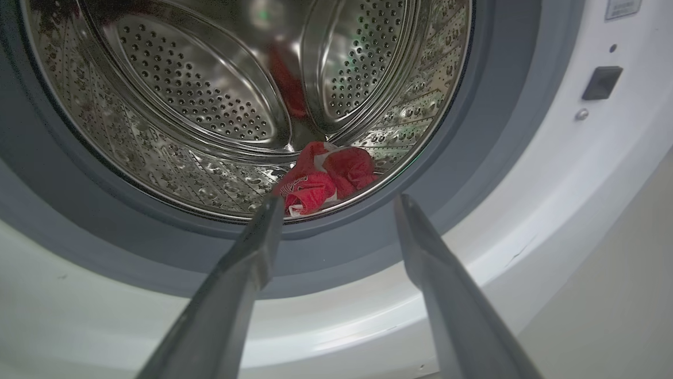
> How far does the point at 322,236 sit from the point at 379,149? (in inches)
Around 11.1 in.
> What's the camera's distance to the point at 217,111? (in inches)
Around 20.9 in.
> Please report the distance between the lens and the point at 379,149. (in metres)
Around 0.519 m.
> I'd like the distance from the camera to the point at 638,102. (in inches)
Around 7.1 in.
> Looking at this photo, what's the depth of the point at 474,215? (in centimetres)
Around 24.2 cm.
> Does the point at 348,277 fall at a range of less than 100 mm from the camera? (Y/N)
N.
